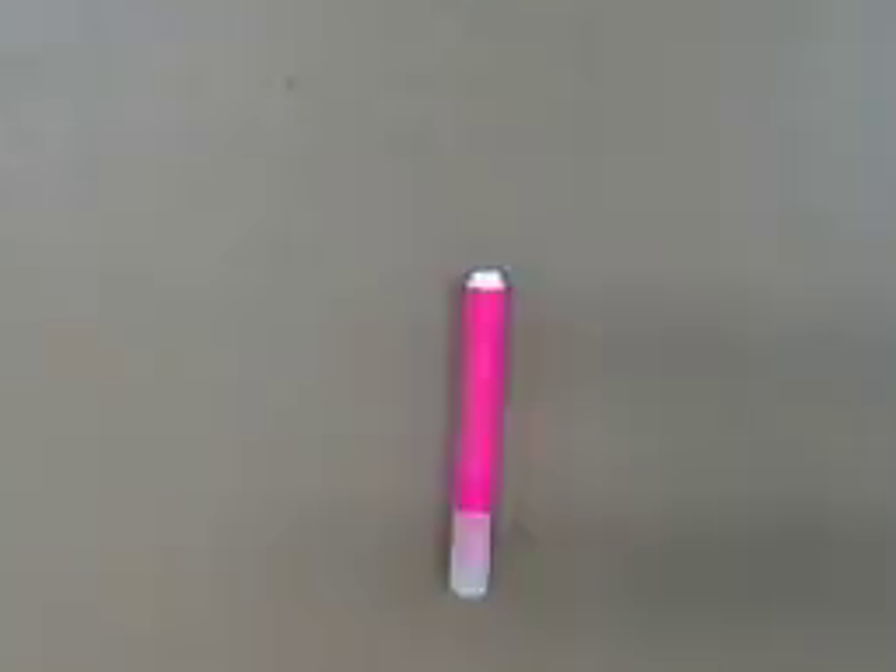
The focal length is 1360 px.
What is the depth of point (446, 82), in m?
0.533
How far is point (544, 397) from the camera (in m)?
0.551
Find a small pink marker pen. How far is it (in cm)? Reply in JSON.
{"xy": [488, 288], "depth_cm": 53.3}
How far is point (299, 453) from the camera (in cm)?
55.9
